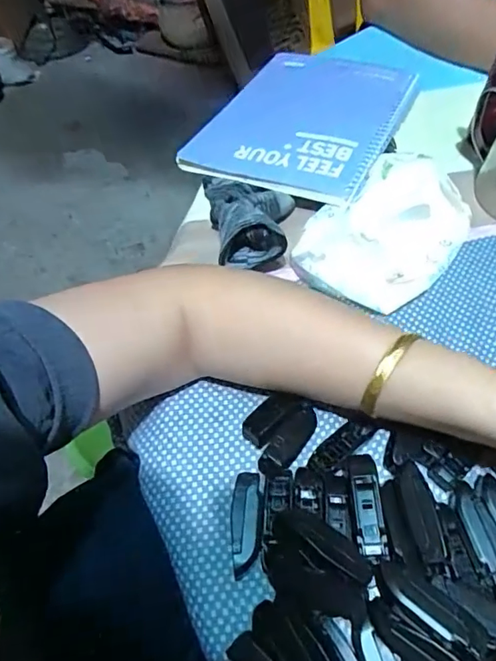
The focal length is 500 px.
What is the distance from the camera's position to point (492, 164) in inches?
17.54

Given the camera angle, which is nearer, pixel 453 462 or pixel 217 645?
pixel 217 645

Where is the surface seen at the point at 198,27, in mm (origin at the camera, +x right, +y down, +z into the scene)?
(-243, -1486, 2431)

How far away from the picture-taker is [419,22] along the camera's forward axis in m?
0.703

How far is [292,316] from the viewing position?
0.300 m

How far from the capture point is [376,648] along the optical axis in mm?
248

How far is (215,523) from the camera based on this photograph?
0.967 ft

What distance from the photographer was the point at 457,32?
0.714 meters

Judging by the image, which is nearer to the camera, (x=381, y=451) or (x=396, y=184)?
(x=381, y=451)

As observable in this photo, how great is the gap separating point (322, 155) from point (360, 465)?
29.3 centimetres

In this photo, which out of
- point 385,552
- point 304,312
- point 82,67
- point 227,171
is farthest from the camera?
point 82,67

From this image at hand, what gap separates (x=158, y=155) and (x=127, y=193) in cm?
19.8

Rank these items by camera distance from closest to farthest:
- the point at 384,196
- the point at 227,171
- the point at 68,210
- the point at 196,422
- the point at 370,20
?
the point at 196,422 → the point at 384,196 → the point at 227,171 → the point at 370,20 → the point at 68,210

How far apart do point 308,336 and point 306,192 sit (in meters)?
0.186

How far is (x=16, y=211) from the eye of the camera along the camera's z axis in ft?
6.127

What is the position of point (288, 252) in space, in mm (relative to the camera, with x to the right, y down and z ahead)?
(33, -64, 404)

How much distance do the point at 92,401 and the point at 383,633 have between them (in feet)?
0.626

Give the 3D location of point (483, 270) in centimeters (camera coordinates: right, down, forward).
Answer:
(19.4, -4.9, 41.0)

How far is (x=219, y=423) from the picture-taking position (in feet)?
1.099

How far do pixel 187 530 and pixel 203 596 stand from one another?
36 mm

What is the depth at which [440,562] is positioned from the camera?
0.840 feet

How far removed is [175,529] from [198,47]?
272.5 cm

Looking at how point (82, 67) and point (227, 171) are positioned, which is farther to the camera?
point (82, 67)
